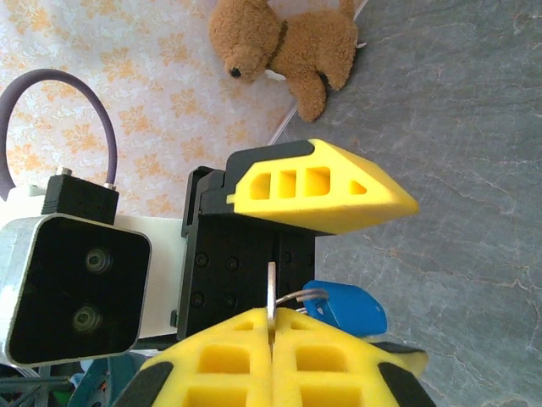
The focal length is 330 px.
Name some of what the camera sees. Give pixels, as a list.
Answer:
- thin silvery key (271,292)

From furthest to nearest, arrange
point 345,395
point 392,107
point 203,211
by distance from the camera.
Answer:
point 392,107 → point 203,211 → point 345,395

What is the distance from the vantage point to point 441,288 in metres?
0.34

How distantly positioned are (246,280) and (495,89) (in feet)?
1.22

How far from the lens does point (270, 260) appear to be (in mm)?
160

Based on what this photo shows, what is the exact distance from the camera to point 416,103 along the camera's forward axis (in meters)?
0.43

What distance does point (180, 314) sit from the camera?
0.13 m

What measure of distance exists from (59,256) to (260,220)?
72mm

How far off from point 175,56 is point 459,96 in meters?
0.44

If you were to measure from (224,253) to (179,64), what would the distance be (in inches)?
20.49

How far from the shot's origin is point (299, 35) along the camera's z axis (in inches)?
19.75

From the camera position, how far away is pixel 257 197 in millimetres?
125

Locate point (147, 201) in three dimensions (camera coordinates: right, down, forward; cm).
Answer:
(-26.1, 0.1, 68.2)

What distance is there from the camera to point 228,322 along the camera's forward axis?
8.2cm

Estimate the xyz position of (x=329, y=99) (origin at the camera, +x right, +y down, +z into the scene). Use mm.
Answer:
(93, -171, 561)

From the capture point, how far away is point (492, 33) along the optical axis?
388 mm

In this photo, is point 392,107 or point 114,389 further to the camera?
point 114,389
